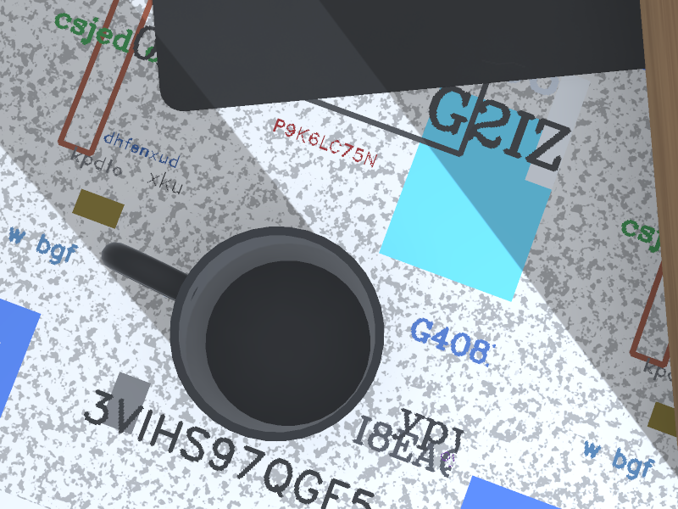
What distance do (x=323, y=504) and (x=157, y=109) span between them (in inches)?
6.75

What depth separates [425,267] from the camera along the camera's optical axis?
554mm

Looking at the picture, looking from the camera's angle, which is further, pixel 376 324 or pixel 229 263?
pixel 229 263

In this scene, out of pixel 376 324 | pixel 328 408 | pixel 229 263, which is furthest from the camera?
pixel 328 408

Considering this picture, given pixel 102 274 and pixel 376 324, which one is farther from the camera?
pixel 102 274

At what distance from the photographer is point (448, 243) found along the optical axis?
55.5 centimetres

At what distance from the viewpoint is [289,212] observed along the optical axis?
0.556 m

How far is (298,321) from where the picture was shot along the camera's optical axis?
548 millimetres

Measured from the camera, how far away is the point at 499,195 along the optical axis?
0.557 meters

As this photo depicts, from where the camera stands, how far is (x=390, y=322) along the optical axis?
0.552 metres

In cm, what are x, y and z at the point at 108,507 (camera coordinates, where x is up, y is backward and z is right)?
(-10.0, -54.5, -9.1)

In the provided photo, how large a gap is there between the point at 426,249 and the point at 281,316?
0.064 meters

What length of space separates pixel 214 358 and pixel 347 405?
104 millimetres

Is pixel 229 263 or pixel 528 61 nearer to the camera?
pixel 229 263

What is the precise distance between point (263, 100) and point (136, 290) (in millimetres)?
92

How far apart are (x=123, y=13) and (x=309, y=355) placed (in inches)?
6.26

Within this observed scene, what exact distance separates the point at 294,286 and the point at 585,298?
0.116 meters

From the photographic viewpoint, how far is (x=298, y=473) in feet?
1.791

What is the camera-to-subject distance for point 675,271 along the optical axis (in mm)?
533

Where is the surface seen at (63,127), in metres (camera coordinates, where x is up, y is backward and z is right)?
(0.051, -0.560, -0.112)

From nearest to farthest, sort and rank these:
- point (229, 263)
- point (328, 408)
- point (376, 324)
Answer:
1. point (376, 324)
2. point (229, 263)
3. point (328, 408)

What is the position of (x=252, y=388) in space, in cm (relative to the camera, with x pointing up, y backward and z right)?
(-5.3, -54.5, -3.4)

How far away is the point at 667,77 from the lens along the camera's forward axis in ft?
1.726
